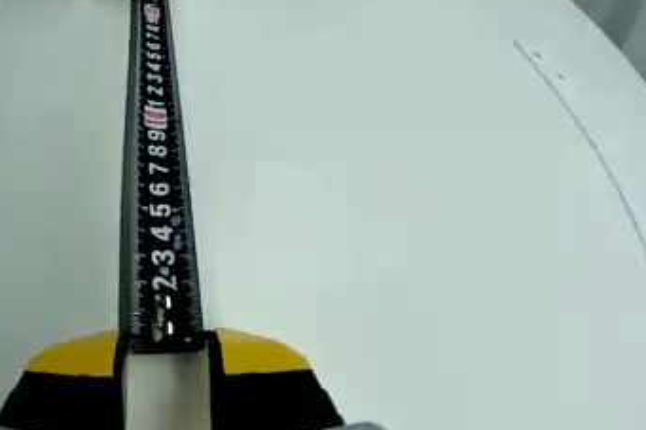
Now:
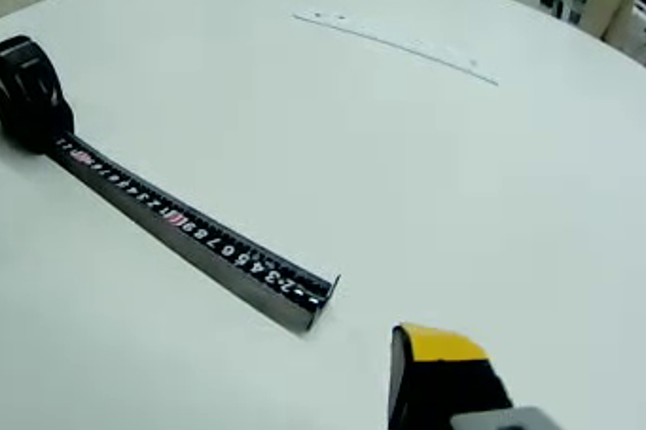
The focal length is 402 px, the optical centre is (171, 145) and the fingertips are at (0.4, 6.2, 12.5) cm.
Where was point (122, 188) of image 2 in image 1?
[148, 59]
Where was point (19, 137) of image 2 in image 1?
out of view
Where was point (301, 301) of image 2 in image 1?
[155, 309]
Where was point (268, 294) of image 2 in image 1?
[138, 270]
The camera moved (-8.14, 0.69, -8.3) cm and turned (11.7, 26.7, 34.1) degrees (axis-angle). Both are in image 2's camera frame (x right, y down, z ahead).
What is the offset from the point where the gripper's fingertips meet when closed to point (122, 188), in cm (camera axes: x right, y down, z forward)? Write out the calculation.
Match in image 1: (148, 59)
Lens distortion: small
Corrected for the turn = (148, 59) rotated by (-11.7, -26.7, -34.1) degrees = (-76, 224)
Disparity in x = -76 - 122 = -198 px
Pixels from centre = -76 - 171 = -247 px
Depth = (focal length · move right - pixels from centre · move ahead) / disparity = (402 · (-8.14) - (-247) · (-8.3)) / (-198) = (-3272.28 - 2050.1) / (-198) = -5322.38 / (-198) = 26.9 cm
Right of the camera = (x - centre x) · depth / focal length = (122 - 171) · 26.9 / 402 = -3.3 cm
Down from the camera = (y - centre y) · depth / focal length = (188 - 145) · 26.9 / 402 = 2.9 cm
Offset = (right, down, depth) - fingertips = (-3.3, 2.9, 26.9) - (0.4, 6.2, 12.5) = (-3.7, -3.3, 14.4) cm
Is that point where the fingertips would close? no
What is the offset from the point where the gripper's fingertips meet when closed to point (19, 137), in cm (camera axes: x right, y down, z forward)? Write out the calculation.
Match in image 1: out of view, so can't triangulate
Depth ≈ 33.3 cm
Right of the camera ≈ -13.3 cm
Down from the camera ≈ -0.7 cm
Offset = (right, down, depth) - fingertips = (-13.3, -0.7, 33.3) - (0.4, 6.2, 12.5) = (-13.7, -6.9, 20.8) cm
Is that point where the fingertips would close? no
